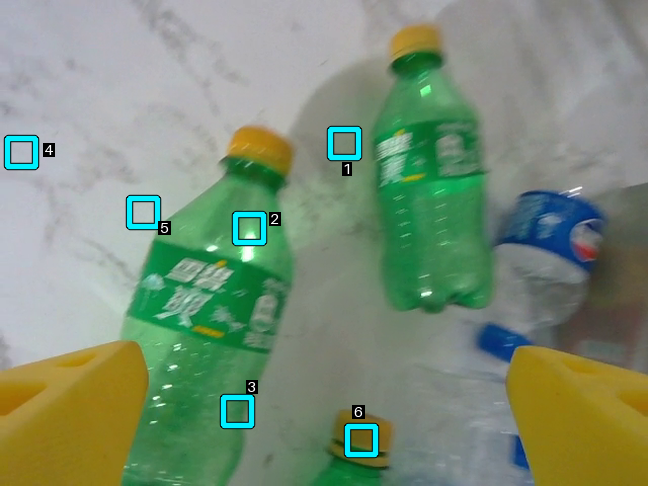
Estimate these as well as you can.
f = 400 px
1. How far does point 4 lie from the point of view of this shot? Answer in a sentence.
The depth is 170 millimetres.
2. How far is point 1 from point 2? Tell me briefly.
Best guess: 108 millimetres.
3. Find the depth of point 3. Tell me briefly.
About 152 millimetres from the camera.
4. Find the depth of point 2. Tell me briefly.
Depth: 160 millimetres.
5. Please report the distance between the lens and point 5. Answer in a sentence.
The camera is 190 millimetres from point 5.
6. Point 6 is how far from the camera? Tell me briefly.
Around 190 millimetres.
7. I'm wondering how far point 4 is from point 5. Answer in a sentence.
It's about 55 millimetres.
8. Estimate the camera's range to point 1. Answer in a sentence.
It's 243 millimetres away.
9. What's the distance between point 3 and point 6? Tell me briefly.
About 71 millimetres.
